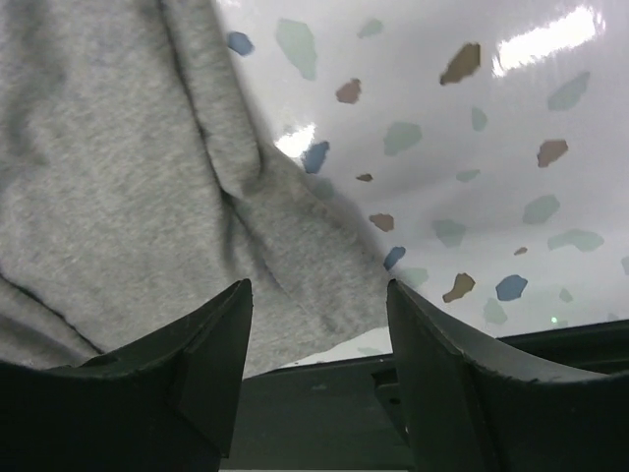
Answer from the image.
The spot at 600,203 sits 14.1 cm from the camera.
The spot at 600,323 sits 17.2 cm from the camera.
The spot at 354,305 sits 19.9 cm from the camera.
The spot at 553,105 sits 12.6 cm from the camera.
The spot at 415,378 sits 10.6 cm from the camera.
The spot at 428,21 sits 12.0 cm from the camera.
